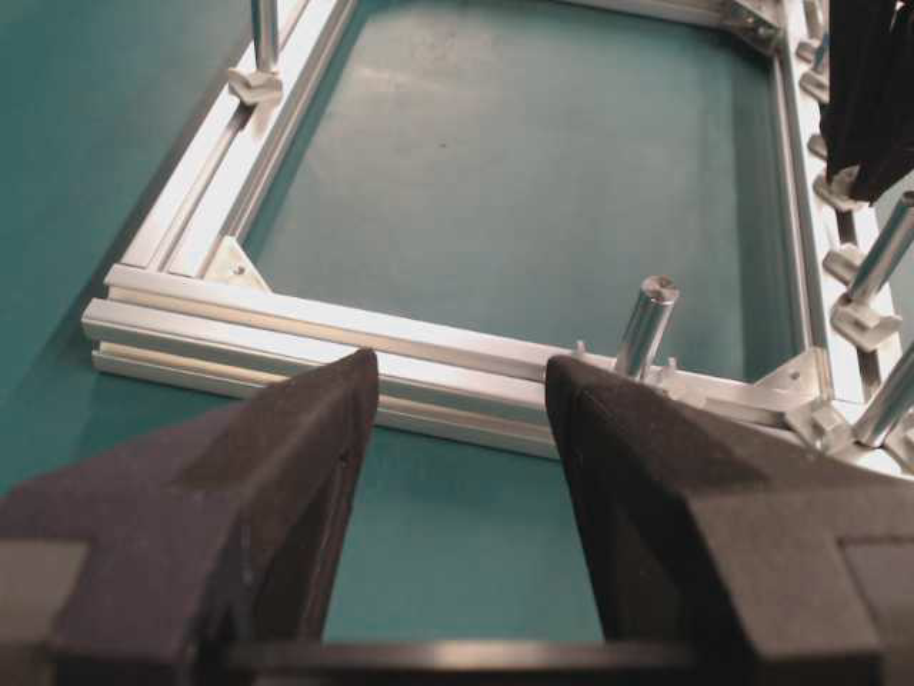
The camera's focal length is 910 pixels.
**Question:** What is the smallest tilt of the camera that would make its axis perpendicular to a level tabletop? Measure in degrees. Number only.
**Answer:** 41

